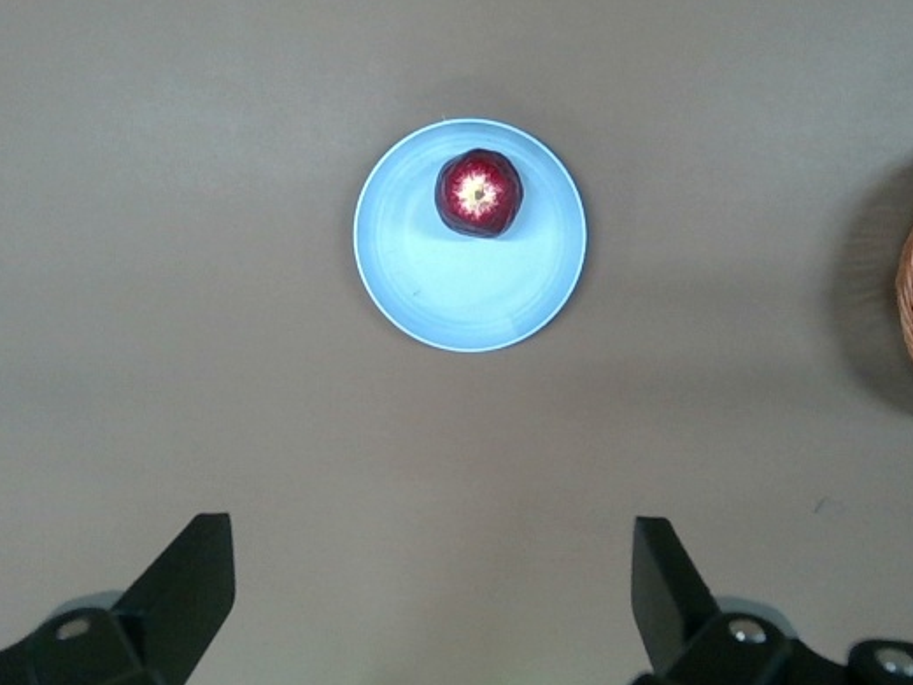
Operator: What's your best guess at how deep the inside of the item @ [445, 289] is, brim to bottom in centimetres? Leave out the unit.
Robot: 1.9
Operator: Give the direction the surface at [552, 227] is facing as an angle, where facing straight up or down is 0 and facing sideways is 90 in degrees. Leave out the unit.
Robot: 16
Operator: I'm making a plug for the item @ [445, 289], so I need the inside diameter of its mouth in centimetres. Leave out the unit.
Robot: 18.9
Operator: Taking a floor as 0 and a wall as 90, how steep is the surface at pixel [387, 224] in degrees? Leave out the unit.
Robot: 17
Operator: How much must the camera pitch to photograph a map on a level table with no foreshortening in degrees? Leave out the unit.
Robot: 13
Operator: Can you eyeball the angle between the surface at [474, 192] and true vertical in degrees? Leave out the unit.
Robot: 88
